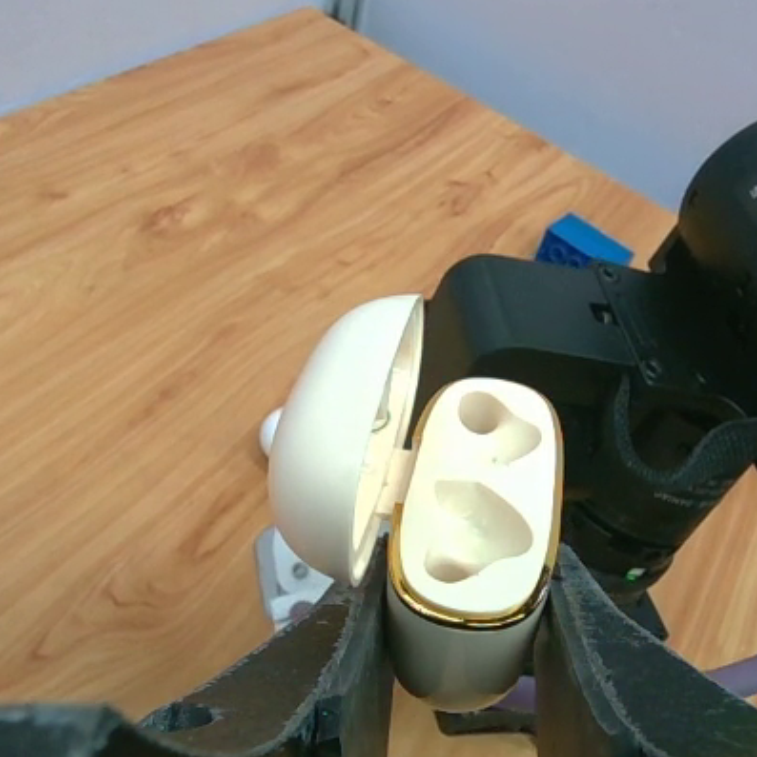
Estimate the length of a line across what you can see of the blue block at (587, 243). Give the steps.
True size ≈ 7.0 cm
Opposite edges: (544, 236), (630, 250)
Size in pixels = √((630 − 544)² + (250 − 236)²) = 87 px
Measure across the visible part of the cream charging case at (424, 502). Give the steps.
True size ≈ 4.2 cm
Opposite edges: (291, 395), (545, 599)
Size in pixels = √((545 − 291)² + (599 − 395)²) = 326 px
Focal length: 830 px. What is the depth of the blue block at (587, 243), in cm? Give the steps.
Distance from the camera = focal length × true size / size in pixels = 830 × 7.0 / 87 = 66.8 cm
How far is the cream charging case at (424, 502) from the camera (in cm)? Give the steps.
Distance from the camera = focal length × true size / size in pixels = 830 × 4.2 / 326 = 10.7 cm
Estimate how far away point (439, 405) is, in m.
0.132
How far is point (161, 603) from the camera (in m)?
0.397
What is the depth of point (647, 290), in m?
0.239
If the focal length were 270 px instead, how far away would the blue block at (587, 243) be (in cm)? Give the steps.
Distance from the camera = focal length × true size / size in pixels = 270 × 7.0 / 87 = 21.7 cm
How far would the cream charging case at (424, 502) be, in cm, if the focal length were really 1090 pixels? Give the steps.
Distance from the camera = focal length × true size / size in pixels = 1090 × 4.2 / 326 = 14.0 cm
